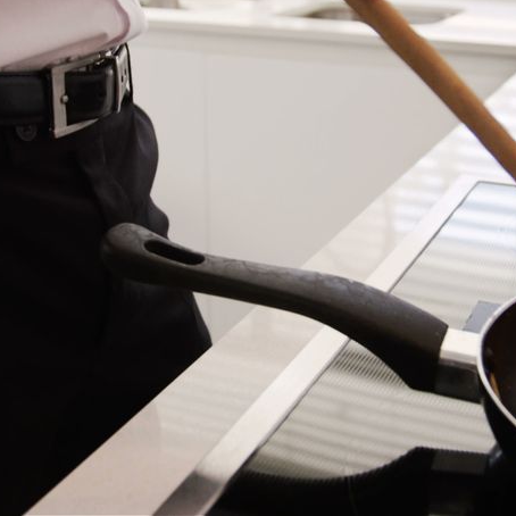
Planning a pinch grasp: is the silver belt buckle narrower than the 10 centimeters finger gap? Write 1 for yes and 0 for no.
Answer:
1
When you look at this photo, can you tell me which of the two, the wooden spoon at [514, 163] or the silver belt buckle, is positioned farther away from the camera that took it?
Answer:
the silver belt buckle
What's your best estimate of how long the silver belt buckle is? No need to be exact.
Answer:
7 centimeters
